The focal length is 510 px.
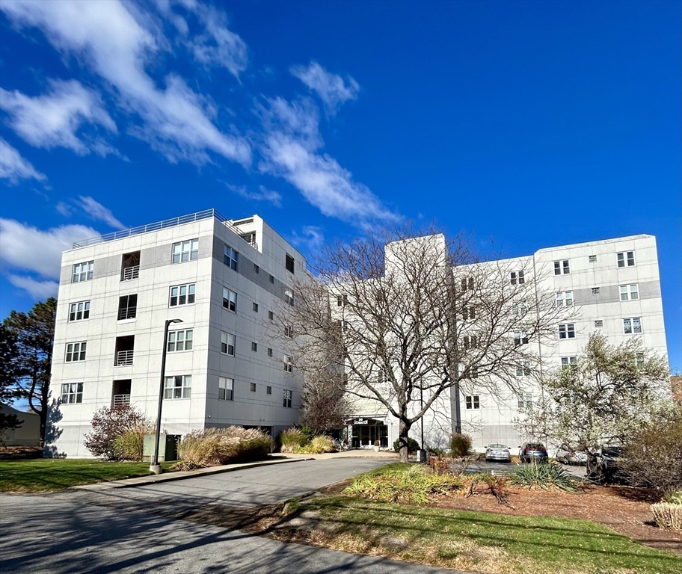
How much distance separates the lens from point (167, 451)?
84.4ft

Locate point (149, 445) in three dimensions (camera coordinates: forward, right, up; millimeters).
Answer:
(25328, -9470, -7876)

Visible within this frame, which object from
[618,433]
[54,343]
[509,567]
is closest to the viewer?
[509,567]

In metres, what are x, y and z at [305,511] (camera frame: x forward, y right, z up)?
(11.32, -0.79, -4.98)

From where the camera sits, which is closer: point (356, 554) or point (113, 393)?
point (356, 554)

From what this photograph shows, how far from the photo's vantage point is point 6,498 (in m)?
14.3

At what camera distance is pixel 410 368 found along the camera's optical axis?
64.7 feet

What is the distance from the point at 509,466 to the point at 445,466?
1312 centimetres

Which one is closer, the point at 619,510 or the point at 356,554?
the point at 356,554

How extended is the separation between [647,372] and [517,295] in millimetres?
5584

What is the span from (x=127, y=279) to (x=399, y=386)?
79.6 ft

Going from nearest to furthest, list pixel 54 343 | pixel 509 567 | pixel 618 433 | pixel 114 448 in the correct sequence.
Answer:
pixel 509 567 < pixel 618 433 < pixel 114 448 < pixel 54 343

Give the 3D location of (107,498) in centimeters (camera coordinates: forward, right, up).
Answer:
(1425, -652, -591)

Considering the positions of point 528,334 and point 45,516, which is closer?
point 45,516

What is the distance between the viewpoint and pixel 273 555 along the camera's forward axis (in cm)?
871

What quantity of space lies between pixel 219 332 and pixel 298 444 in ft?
34.8

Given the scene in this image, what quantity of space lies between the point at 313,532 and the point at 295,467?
13481mm

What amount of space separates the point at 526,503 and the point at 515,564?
517cm

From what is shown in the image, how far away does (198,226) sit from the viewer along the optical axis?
34.5 meters

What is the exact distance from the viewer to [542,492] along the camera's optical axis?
48.1 ft

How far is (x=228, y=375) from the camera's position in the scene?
34250mm

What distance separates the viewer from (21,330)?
1858 inches

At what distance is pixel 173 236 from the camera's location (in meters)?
35.4
